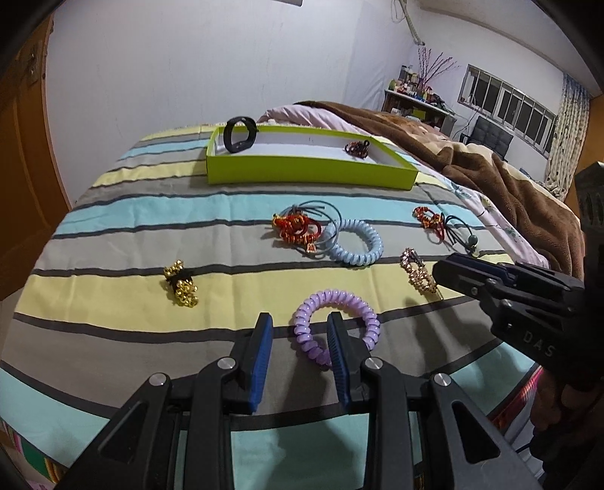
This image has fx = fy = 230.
**Question:** Please report how much more distance separates the camera from the spot at pixel (293, 105) than from the spot at pixel (357, 418). [centimetres]
**Answer:** About 58.3 cm

**Question:** What's the depth of the spot at pixel (289, 298) in this frame? [centimetres]
**Answer:** About 14.9 cm

**Question:** Depth of the spot at pixel (317, 209) from the viewer? [centimetres]
**Answer:** About 22.6 cm

**Question:** what depth is the spot at pixel (109, 177) at
[centimetres]
**Answer:** About 23.3 cm

**Question:** What depth does the camera see the spot at pixel (221, 197) at? [centimetres]
**Answer:** About 21.9 cm

